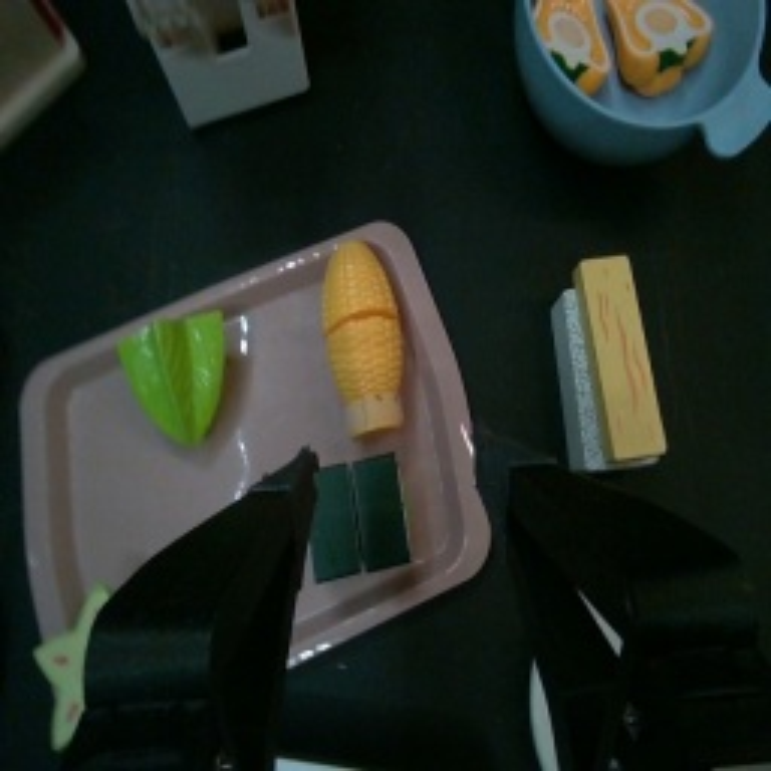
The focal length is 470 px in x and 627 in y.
Which would survive longer if the image were gradually cropped from the right: the green leaf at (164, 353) or the block at (627, 402)?
Answer:
the green leaf
Suppose the block at (627, 402) stays put and the green leaf is blown away from it. Would the green leaf drift to the right in the photo?
Answer:
no
If the goal is to get the pink tray at (106, 492) nearer the photo's vertical midline, should I tap its right or left side?
Answer:
left
